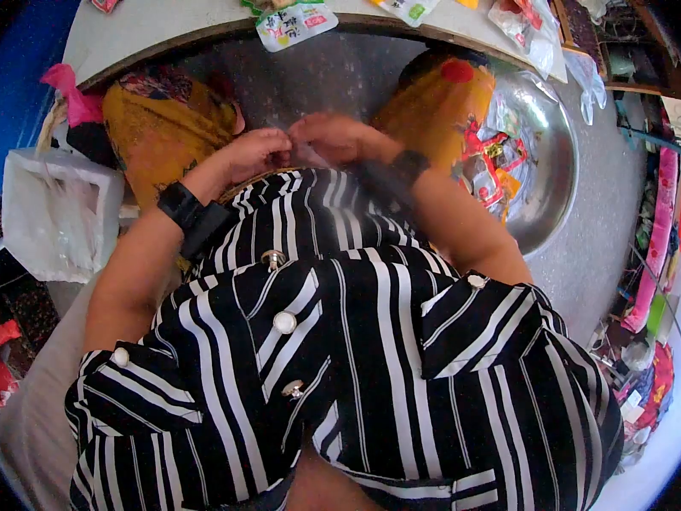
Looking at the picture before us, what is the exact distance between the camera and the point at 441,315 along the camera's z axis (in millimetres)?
144

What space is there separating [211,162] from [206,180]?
0.026 metres

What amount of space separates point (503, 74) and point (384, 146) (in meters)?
0.754

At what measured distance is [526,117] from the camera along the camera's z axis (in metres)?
0.713

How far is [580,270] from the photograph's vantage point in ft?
3.520

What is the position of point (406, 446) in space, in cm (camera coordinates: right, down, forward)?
(3.3, 9.4, 10.0)

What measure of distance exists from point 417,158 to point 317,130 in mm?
131

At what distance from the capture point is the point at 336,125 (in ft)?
1.002

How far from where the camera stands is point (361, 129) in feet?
0.996

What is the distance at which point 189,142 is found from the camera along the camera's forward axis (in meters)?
0.276

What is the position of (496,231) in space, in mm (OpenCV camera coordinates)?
(172, -26, 249)

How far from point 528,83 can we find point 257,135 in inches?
34.89

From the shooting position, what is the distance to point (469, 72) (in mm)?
252

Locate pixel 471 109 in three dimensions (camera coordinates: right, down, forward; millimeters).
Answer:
(173, -190, 271)

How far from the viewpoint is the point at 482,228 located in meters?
0.252

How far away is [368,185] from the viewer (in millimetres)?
290

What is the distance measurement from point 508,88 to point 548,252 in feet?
2.625

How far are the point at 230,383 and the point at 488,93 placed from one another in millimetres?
425
